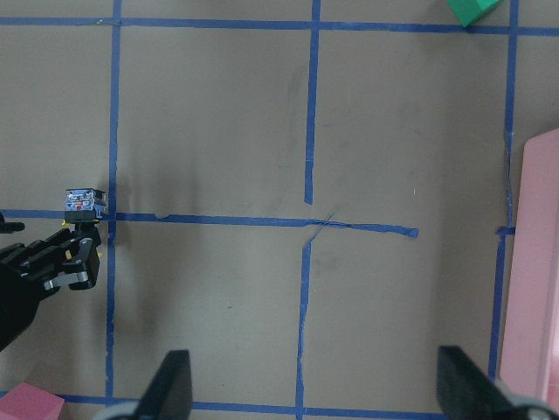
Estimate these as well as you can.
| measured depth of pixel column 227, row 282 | 0.503 m. |
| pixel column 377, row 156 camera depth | 0.490 m. |
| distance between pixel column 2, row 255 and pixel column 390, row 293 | 0.419 m. |
